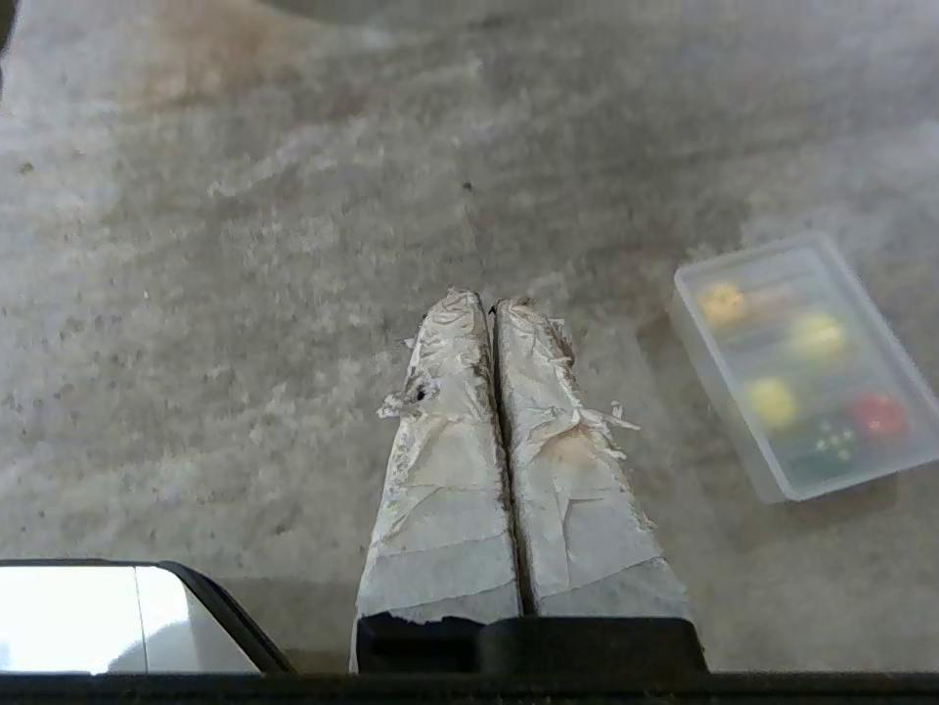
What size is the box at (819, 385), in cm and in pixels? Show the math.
Real size ≈ 26.7 cm
Opposite edges: (751, 249), (867, 480)
Size in pixels = √((867 - 751)² + (480 - 249)²) = 258 px
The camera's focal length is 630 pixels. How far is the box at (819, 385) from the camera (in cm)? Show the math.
Distance = focal length · real size / size in pixels = 630 · 26.7 / 258 = 65.2 cm
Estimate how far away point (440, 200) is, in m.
0.848
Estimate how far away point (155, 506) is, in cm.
70.3
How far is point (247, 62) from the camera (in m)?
0.996
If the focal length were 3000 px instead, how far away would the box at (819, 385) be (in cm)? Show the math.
Distance = focal length · real size / size in pixels = 3000 · 26.7 / 258 = 310.5 cm
